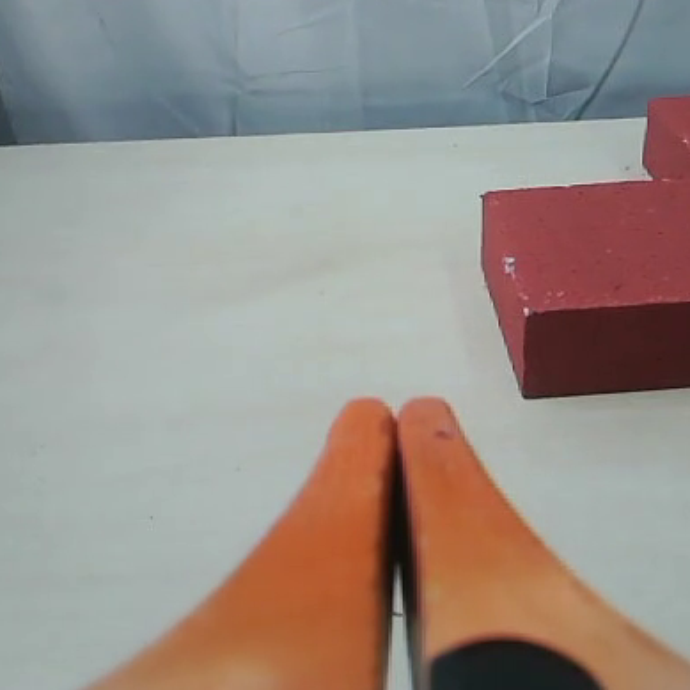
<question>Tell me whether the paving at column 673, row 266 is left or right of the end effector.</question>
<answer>Right.</answer>
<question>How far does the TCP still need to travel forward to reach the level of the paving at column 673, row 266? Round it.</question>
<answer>11 in.</answer>
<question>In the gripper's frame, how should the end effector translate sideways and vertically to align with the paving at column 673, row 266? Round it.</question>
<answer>Right 5 in / down 3 in.</answer>
